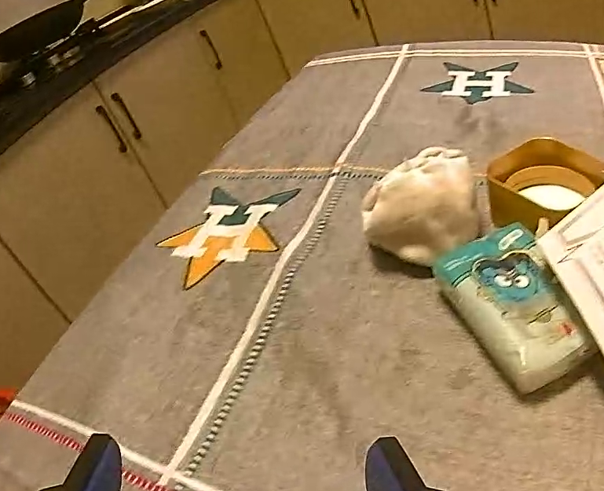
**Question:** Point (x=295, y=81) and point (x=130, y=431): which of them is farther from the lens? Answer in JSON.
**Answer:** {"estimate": "point (x=295, y=81)"}

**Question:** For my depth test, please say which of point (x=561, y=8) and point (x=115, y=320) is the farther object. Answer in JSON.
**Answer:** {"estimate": "point (x=561, y=8)"}

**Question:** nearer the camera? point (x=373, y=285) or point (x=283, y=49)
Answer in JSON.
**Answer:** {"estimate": "point (x=373, y=285)"}

